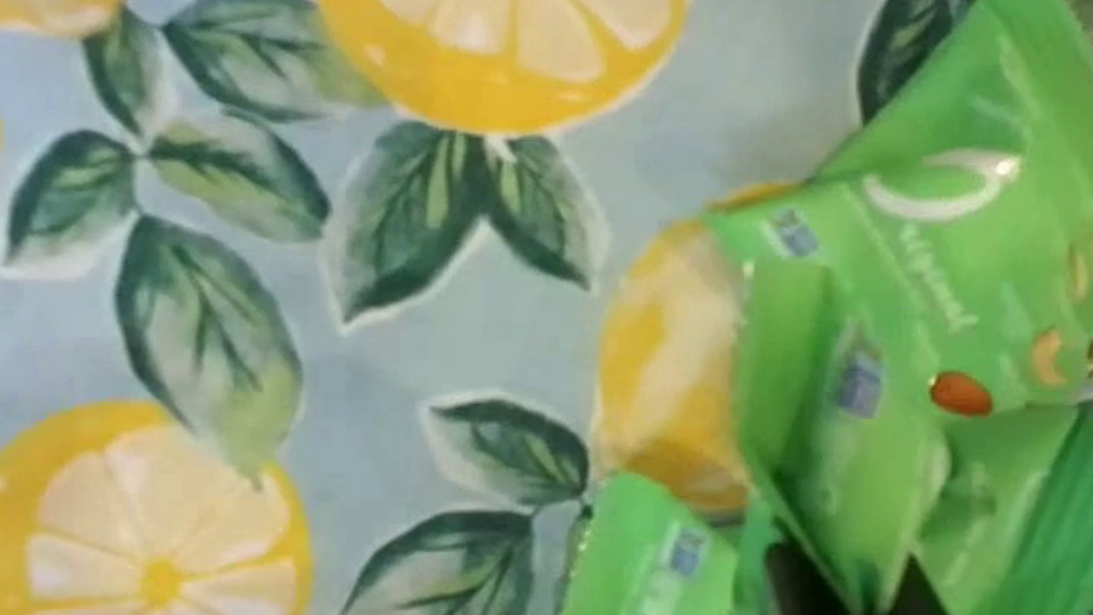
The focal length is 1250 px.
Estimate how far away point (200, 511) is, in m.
0.27
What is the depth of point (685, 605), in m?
0.26
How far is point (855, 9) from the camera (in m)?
0.27
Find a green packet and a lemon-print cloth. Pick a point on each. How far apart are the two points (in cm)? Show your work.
Green packet: pixel (993, 212), depth: about 25.9 cm
Lemon-print cloth: pixel (130, 288), depth: about 25.7 cm
Offset in the image plane: about 17.9 cm
Depth offset = 25.9 - 25.7 = 0.2 cm
Straight-line distance = sqrt(offset in the image plane^2 + depth offset^2) = sqrt(17.9^2 + 0.2^2) = 17.9 cm
